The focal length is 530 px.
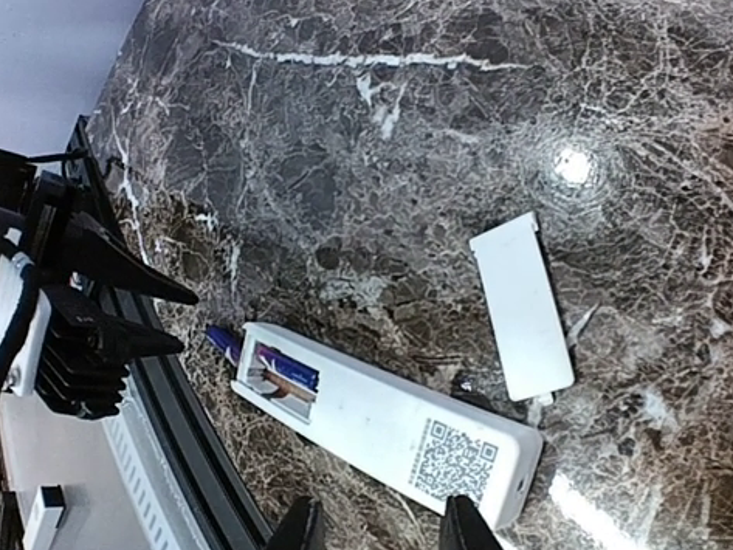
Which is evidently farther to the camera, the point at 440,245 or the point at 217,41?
the point at 217,41

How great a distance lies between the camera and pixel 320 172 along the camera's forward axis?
260mm

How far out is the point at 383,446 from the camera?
181 mm

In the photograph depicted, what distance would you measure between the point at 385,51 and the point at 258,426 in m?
0.199

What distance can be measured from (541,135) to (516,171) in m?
0.016

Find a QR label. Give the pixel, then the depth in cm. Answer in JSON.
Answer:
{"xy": [451, 459], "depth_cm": 16.2}

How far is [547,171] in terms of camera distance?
0.178m

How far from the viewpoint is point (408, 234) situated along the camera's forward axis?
0.216 m

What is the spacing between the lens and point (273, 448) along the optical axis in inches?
9.97

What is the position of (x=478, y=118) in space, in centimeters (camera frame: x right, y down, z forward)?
(4.4, -6.2, 20.1)

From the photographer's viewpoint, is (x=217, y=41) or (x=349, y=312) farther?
(x=217, y=41)

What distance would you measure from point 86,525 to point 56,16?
0.565 meters

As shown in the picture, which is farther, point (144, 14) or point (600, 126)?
point (144, 14)

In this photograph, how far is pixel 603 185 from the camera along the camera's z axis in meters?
0.163

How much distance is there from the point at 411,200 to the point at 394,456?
0.335ft

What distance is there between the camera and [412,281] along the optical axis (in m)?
0.211

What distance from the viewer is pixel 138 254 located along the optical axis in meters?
0.395

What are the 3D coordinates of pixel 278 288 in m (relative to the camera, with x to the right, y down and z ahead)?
(-0.045, 0.007, 0.268)
